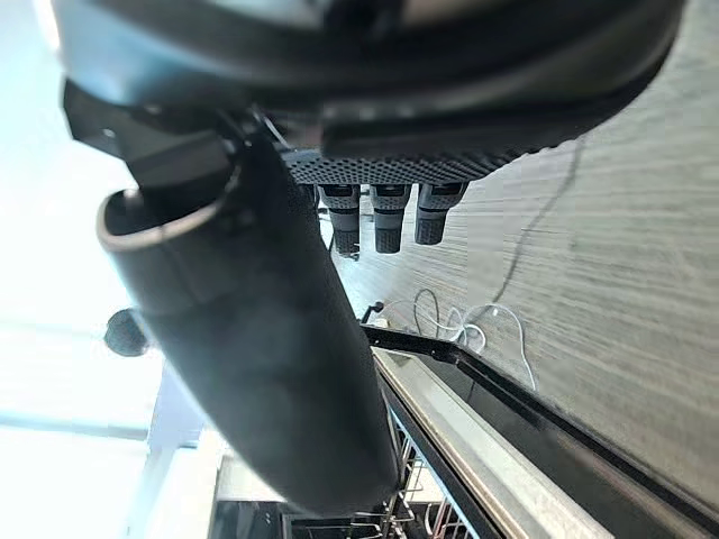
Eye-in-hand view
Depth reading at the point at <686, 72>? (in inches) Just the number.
27.9
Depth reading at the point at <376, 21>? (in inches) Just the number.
1.7
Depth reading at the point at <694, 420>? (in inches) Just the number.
21.7
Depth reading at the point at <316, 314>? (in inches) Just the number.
2.4
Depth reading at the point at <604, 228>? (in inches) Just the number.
31.8
